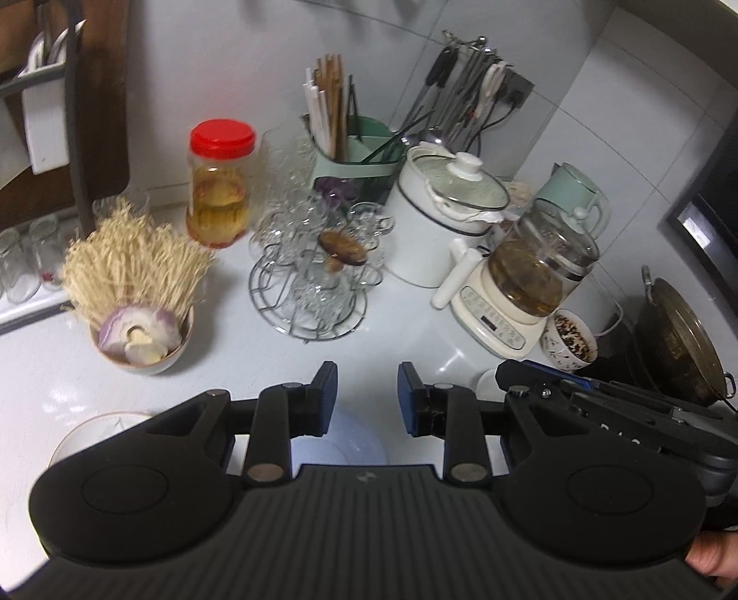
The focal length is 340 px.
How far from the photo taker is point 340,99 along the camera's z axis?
0.420 metres

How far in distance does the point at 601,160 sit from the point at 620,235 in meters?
0.233

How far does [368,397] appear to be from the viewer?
1.338ft

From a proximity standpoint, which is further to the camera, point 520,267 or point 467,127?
point 467,127

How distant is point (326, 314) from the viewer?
395mm

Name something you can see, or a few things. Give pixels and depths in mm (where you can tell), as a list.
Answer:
- white pot [442,221]: 476 mm
- red-lidded jar [220,184]: 418 mm
- white leaf-print plate [92,431]: 217 mm
- pale blue bowl [339,445]
- glass kettle [526,286]
- wok [678,341]

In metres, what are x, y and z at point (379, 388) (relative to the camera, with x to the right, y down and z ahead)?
(0.015, 0.123, 0.422)

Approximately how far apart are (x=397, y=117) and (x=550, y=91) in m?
0.558

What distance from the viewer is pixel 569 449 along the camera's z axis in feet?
0.198

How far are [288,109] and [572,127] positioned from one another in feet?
2.869

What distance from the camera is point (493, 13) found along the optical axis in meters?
0.488

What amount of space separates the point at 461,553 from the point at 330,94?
463 millimetres

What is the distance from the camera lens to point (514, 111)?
0.782 metres

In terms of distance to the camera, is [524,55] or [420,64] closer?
[420,64]

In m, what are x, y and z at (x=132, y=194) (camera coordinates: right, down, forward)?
(-0.320, -0.129, 0.375)

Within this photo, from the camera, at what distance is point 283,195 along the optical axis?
407mm

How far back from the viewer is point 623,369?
1.979 ft
